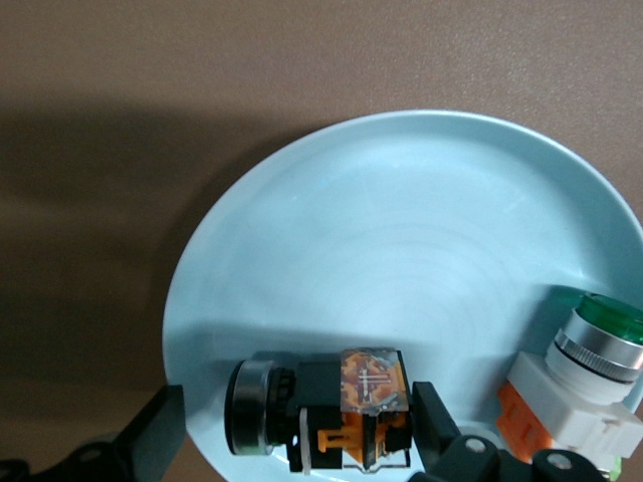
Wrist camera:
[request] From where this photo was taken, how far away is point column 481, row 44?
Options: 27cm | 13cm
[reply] 13cm
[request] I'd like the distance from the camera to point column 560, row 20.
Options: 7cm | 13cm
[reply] 13cm
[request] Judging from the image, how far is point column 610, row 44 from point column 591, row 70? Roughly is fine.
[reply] 1cm.
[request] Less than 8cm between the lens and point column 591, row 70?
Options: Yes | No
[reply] No
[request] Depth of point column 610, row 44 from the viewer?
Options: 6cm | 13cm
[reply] 13cm
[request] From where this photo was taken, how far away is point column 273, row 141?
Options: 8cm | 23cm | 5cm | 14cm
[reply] 14cm
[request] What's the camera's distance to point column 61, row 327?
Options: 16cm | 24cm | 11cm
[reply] 16cm
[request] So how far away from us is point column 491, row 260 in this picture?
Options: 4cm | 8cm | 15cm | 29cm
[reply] 15cm
